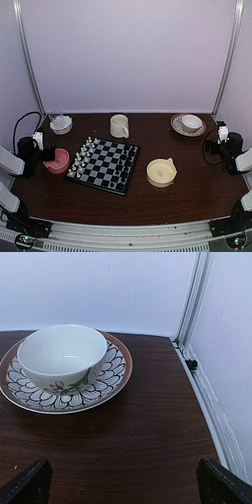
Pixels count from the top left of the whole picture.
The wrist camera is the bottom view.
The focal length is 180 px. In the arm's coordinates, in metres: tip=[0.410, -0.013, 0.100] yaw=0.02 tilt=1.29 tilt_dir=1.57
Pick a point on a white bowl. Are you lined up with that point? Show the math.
White bowl: pixel (62, 354)
Where the gripper would land, going straight down: (116, 500)
Error right in the picture ≈ -0.086 m
Error up in the picture ≈ 0.181 m
Picture right, in the arm's axes = (cos(yaw), sin(yaw)) = (cos(0.02), sin(0.02)) = (1.000, 0.020)
Picture up, in the arm's axes = (-sin(yaw), cos(yaw)) = (-0.020, 1.000)
Move = error right × picture right + error up × picture up = -0.086 × (1.000, 0.020) + 0.181 × (-0.020, 1.000) = (-0.090, 0.179) m
Target = tip + move = (0.410, -0.013) + (-0.090, 0.179) = (0.320, 0.166) m
Length of the move = √((-0.090)² + 0.179²) = 0.200 m
Lined up (within 0.02 m)? 0.200 ≥ 0.02, so no
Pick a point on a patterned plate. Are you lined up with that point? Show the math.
Patterned plate: pixel (108, 378)
Where the gripper would land, going straight down: (116, 500)
Error right in the picture ≈ -0.015 m
Error up in the picture ≈ 0.164 m
Picture right, in the arm's axes = (cos(yaw), sin(yaw)) = (cos(0.02), sin(0.02)) = (1.000, 0.020)
Picture up, in the arm's axes = (-sin(yaw), cos(yaw)) = (-0.020, 1.000)
Move = error right × picture right + error up × picture up = -0.015 × (1.000, 0.020) + 0.164 × (-0.020, 1.000) = (-0.018, 0.164) m
Target = tip + move = (0.410, -0.013) + (-0.018, 0.164) = (0.392, 0.151) m
Length of the move = √((-0.018)² + 0.164²) = 0.165 m
Lined up (within 0.02 m)? 0.165 ≥ 0.02, so no
